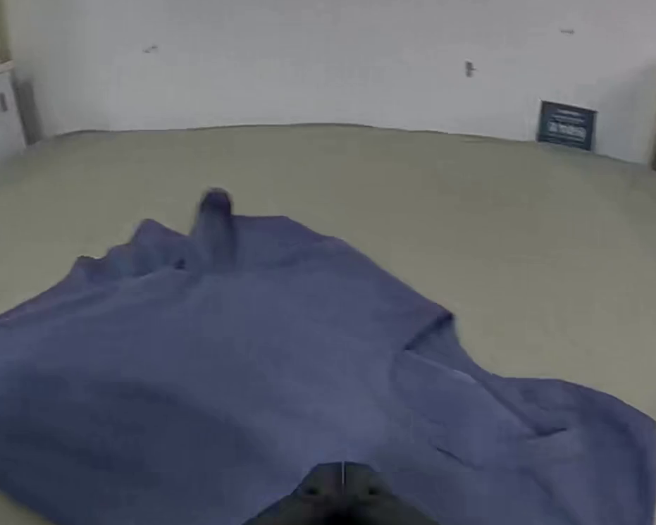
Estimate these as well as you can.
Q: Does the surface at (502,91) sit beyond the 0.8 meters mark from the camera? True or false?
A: true
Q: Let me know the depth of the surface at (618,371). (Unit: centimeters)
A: around 30.4 centimeters
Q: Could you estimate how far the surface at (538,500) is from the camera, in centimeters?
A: around 18.9 centimeters
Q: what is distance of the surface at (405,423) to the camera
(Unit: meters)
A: around 0.241 meters
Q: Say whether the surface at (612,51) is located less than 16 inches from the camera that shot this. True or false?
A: false
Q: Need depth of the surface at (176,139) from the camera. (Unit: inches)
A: around 40.5 inches
